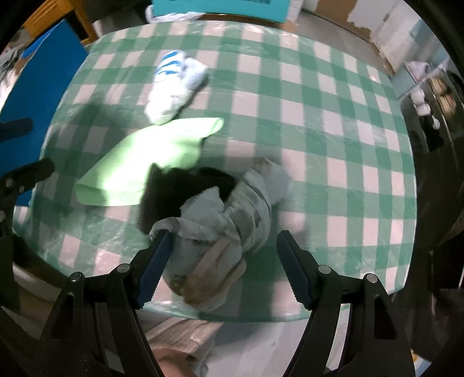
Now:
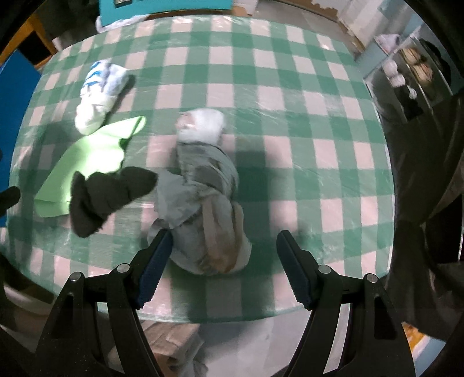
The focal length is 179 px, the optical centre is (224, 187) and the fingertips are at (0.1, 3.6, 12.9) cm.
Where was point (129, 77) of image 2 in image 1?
[206, 75]
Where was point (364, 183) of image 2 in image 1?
[395, 207]
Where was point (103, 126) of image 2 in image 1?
[176, 120]
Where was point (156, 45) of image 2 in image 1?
[228, 48]
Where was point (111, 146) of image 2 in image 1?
[188, 142]
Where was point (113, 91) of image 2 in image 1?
[191, 85]
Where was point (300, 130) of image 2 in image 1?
[352, 155]
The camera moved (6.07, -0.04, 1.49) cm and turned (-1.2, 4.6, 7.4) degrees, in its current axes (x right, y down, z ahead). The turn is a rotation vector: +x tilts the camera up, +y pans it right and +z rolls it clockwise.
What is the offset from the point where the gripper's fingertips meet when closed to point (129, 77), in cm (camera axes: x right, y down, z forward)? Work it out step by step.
Same point in image 1: (206, 75)
Lens distortion: too large to triangulate
Depth by eye ≈ 17.9 cm
Right of the camera ≈ -12.6 cm
Down from the camera ≈ -14.5 cm
Offset = (right, down, depth) − fingertips = (-12.6, -14.5, 17.9) − (0.1, 3.6, 12.9) = (-12.7, -18.1, 5.0) cm
Between the fingers? no
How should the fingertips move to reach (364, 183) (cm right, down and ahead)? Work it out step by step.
Same point in image 1: (395, 207)
Lens distortion: too large to triangulate
Depth by eye ≈ 17.1 cm
Right of the camera ≈ 17.1 cm
Down from the camera ≈ -0.5 cm
Offset = (right, down, depth) − fingertips = (17.1, -0.5, 17.1) − (0.1, 3.6, 12.9) = (17.0, -4.1, 4.2) cm
Between the fingers? no
